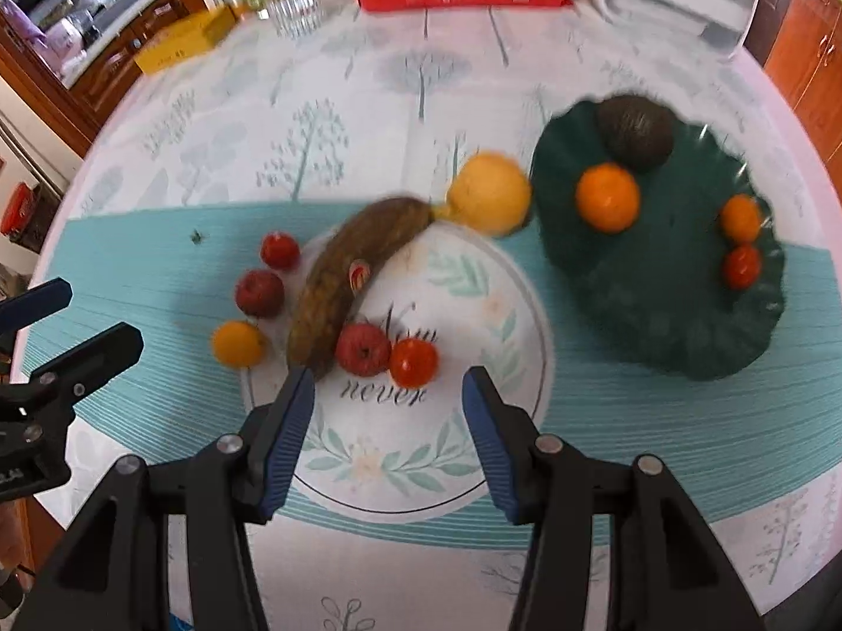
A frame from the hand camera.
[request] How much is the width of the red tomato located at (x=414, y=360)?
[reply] roughly 27 mm
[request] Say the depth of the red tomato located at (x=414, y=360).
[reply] roughly 194 mm
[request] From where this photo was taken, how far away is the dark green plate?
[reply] roughly 196 mm
